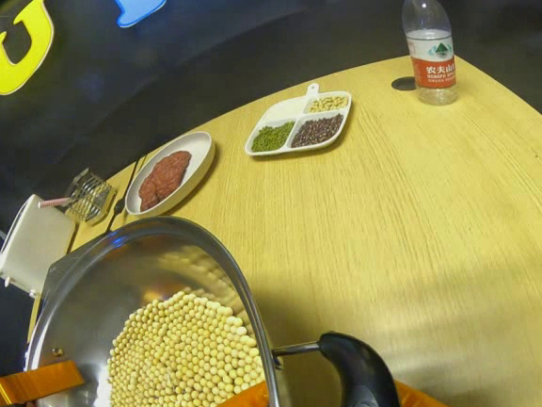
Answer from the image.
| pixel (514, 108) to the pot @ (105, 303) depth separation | 71 mm |
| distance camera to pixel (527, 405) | 106 mm |
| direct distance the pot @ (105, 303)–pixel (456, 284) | 310 mm |
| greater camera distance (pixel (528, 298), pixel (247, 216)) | pixel (247, 216) |
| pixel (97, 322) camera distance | 231 mm |
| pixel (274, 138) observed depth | 474 mm |
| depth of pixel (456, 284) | 204 mm |
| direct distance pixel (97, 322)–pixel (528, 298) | 380 mm |
